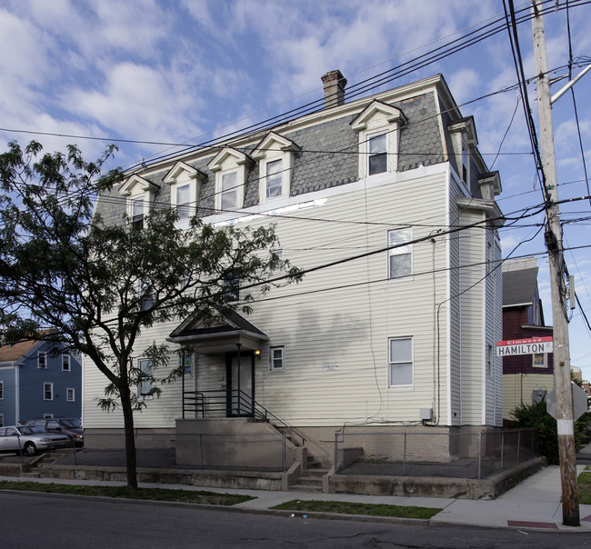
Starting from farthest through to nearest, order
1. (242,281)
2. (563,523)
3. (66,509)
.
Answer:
(242,281) > (66,509) > (563,523)

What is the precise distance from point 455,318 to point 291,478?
652cm

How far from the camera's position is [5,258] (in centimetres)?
1578

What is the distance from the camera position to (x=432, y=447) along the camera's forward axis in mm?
16484

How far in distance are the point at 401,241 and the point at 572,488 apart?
911cm

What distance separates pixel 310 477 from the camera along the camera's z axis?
1620 cm

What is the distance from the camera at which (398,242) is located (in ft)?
61.1

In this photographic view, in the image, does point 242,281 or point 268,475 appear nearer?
point 268,475

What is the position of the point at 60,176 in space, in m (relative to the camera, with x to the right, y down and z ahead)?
(-6.11, -2.54, 16.08)

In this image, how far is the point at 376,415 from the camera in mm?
17719

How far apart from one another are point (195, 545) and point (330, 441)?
9157mm

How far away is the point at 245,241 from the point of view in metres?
17.2

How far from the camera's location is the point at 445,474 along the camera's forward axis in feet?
48.3

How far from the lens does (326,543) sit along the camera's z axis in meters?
9.86

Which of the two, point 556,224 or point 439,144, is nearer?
point 556,224

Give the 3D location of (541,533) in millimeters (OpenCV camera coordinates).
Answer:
(4208, 4426, 10578)

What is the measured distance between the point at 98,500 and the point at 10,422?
3615 cm

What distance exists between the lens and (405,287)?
18.0 m

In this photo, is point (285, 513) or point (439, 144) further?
point (439, 144)

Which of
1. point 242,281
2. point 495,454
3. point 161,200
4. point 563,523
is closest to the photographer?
point 563,523

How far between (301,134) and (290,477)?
38.0ft

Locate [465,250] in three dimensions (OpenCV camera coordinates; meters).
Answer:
(5.21, -0.74, 18.98)

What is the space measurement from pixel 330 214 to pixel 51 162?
27.3 feet
